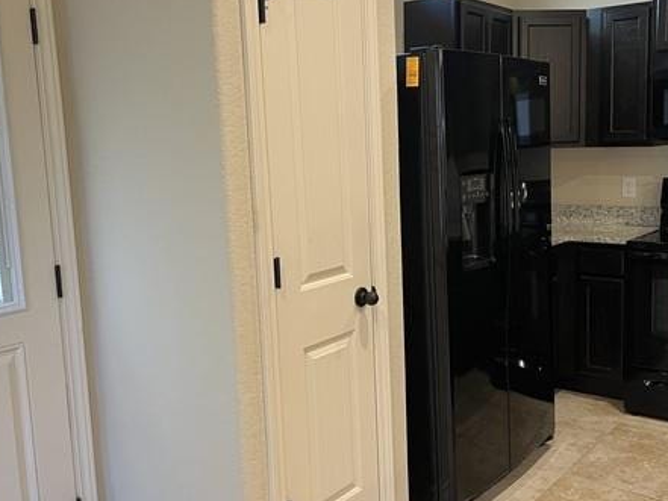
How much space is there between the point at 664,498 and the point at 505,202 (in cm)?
137

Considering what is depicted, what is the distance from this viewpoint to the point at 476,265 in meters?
2.78

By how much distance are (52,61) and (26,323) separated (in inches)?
33.1

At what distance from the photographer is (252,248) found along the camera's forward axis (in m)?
2.09

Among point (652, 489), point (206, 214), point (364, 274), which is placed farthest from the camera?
point (652, 489)

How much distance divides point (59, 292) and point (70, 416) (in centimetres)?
43

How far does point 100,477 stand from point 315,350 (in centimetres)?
94

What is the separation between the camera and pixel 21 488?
2453mm

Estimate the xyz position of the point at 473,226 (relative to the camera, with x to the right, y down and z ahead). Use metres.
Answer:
(0.53, -0.09, 2.76)

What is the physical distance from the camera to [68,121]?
8.09 feet

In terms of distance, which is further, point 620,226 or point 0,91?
point 620,226

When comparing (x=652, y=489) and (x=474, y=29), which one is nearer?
(x=652, y=489)

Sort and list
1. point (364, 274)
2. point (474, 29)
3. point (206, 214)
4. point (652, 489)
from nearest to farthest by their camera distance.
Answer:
point (206, 214) → point (364, 274) → point (652, 489) → point (474, 29)

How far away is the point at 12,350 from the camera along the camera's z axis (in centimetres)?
240

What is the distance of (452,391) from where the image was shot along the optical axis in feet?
8.93

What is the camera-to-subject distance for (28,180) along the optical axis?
2.38m

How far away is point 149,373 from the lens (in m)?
2.37

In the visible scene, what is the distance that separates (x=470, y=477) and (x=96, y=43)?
206 cm

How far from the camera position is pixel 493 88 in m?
2.77

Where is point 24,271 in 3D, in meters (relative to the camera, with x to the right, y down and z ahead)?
(-0.98, 0.07, 2.40)

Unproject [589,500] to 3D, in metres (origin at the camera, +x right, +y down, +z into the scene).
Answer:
(1.04, 1.02, 2.92)

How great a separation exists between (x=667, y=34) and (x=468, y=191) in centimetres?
181

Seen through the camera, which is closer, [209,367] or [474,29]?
[209,367]
